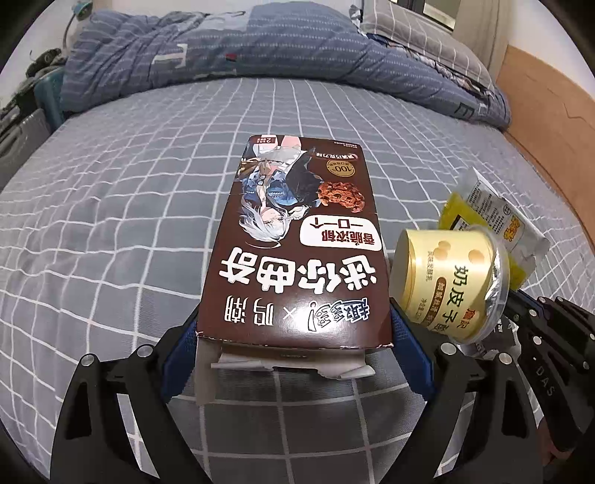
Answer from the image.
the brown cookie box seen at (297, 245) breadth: 0.09 meters
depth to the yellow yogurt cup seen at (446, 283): 0.11 meters
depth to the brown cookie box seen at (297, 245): 0.11 meters
